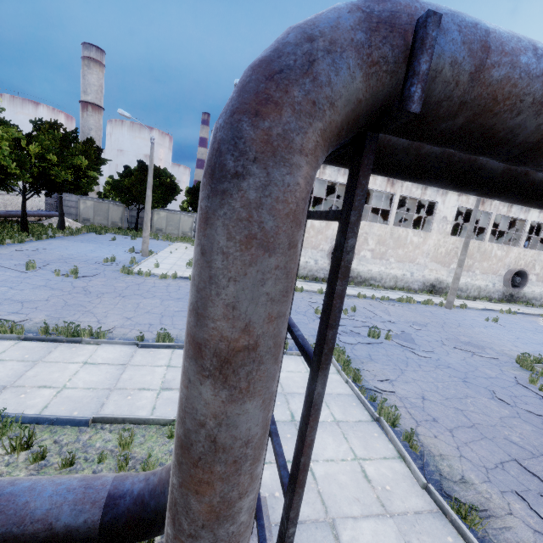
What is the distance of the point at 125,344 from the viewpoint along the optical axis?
26.1 feet

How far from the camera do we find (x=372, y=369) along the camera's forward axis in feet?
29.0

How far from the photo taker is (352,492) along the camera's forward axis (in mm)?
4551

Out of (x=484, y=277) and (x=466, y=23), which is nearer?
(x=466, y=23)

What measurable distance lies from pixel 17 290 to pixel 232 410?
1367 centimetres

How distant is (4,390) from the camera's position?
219 inches

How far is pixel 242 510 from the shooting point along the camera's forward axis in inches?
63.1

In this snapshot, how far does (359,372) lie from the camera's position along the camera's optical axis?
8.08 meters

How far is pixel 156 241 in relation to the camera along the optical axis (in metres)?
31.3

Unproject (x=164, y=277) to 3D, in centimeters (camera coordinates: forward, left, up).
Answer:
(1591, 629, -37)

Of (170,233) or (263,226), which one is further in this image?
(170,233)

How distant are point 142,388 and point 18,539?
392cm

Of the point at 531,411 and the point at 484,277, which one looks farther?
the point at 484,277

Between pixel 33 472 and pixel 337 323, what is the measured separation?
5376mm

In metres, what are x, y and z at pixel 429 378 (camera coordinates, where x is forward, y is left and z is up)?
(8.89, -5.18, -3.51)

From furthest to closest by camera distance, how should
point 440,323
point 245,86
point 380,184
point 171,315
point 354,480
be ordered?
point 380,184 > point 440,323 > point 171,315 > point 354,480 > point 245,86

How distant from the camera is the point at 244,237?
1.24 meters

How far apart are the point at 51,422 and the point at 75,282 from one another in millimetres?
9867

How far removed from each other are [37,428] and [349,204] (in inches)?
255

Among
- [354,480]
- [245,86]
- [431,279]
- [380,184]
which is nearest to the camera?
[245,86]

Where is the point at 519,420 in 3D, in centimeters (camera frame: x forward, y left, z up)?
(736, -673, -404)

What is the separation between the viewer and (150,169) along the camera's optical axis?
20.3 m

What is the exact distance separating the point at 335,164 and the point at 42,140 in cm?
2750
